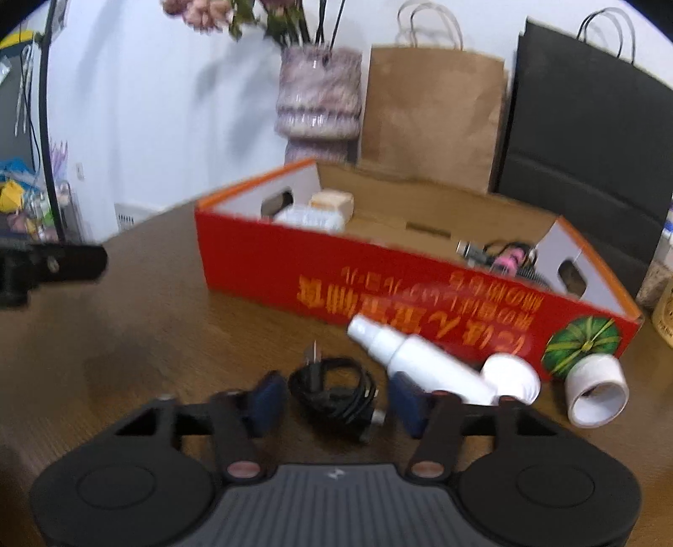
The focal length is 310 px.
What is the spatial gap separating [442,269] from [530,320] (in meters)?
0.065

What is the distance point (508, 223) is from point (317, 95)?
306 millimetres

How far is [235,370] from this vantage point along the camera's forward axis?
7.03 inches

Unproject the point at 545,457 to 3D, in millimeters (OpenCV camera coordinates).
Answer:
(46, 34, 52)

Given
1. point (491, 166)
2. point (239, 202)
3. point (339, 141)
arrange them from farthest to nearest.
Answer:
point (339, 141), point (491, 166), point (239, 202)

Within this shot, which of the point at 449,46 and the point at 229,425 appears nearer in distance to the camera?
the point at 229,425

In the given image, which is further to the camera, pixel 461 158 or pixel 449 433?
pixel 461 158

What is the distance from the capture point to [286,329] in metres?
0.212

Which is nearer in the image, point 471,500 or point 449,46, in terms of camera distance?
point 471,500

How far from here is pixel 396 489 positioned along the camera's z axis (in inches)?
1.97

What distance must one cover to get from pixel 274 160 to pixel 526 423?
63.3 centimetres

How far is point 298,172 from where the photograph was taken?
338 millimetres

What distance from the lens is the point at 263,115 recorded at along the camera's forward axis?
0.538 meters

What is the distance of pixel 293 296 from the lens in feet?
0.706

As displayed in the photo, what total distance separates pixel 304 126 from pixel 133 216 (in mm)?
840

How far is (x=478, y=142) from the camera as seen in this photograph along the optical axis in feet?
1.154

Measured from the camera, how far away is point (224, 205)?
0.231 m

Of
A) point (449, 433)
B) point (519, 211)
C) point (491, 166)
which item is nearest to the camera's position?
point (449, 433)

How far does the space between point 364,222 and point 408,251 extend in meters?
0.232

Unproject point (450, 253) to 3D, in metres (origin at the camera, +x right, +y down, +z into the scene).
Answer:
(0.129, -0.058, 0.340)

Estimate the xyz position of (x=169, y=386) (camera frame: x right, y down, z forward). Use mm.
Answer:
(-100, 49, 162)

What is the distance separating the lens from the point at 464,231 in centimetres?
36.5

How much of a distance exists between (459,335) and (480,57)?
39.1cm
